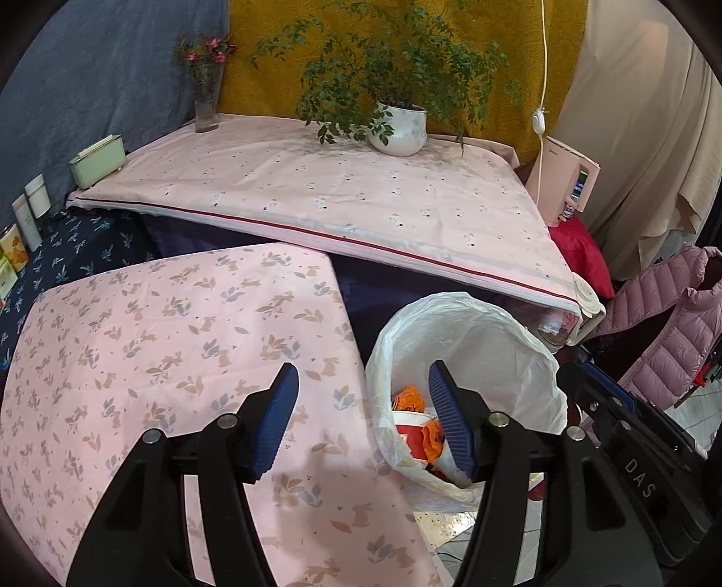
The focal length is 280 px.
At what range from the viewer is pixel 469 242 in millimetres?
417

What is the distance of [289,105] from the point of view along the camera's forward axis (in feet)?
2.86

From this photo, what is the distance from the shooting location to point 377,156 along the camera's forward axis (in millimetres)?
650

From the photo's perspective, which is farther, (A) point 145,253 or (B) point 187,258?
(A) point 145,253

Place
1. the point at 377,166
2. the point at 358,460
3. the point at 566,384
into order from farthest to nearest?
the point at 377,166 → the point at 358,460 → the point at 566,384

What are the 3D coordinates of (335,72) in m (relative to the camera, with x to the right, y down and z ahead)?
(-0.061, -0.505, 0.485)

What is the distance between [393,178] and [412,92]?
31.2cm

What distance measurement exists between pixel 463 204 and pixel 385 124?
0.930 ft

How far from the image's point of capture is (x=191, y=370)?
25.8 centimetres

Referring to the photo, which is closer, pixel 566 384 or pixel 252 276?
pixel 566 384

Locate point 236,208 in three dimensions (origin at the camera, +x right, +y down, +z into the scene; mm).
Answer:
(-207, -139, 412)

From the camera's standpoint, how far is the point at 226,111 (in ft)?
2.98

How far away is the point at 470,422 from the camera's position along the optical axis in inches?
3.04

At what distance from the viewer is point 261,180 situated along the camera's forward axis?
49.8 cm

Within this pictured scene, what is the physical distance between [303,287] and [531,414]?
350 millimetres

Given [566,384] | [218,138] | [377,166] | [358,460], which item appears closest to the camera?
[566,384]

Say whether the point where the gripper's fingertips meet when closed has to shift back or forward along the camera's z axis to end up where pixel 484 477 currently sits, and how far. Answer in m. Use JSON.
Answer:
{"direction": "back", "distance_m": 0.069}

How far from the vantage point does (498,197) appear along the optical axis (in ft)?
1.91

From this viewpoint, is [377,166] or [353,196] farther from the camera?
[377,166]

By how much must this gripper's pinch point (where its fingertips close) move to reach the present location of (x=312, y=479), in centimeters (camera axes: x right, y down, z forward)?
(-4.3, 13.0, 7.1)

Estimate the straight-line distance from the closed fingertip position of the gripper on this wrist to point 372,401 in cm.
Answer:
13.7

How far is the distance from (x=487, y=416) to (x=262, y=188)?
503 millimetres

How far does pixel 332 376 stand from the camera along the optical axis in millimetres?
275

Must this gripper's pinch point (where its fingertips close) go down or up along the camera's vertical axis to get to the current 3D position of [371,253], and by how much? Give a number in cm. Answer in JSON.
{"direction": "up", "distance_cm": 9.1}

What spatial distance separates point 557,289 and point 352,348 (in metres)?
0.34

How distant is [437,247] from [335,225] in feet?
0.51

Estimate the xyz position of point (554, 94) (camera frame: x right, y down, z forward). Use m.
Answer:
(0.565, -0.581, 0.503)
